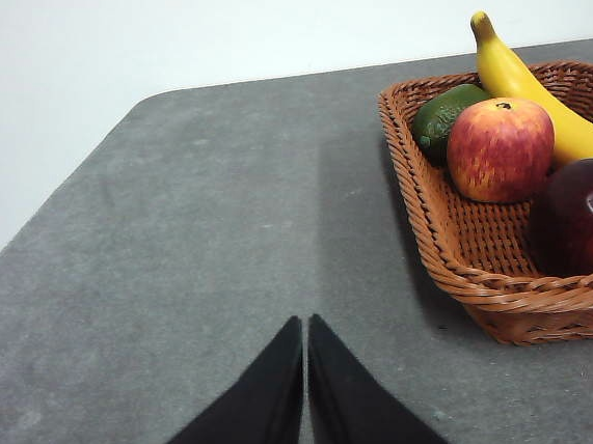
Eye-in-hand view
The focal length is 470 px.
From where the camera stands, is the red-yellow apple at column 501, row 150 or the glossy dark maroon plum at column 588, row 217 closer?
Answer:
glossy dark maroon plum
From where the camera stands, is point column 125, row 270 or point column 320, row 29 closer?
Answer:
point column 125, row 270
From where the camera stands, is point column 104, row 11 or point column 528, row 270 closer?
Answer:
point column 528, row 270
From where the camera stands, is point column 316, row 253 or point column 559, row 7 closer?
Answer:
point column 316, row 253
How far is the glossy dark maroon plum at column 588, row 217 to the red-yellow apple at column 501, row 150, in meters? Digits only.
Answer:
0.089
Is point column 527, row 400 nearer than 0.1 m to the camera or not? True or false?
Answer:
false
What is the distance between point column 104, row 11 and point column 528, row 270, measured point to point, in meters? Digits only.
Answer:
0.656
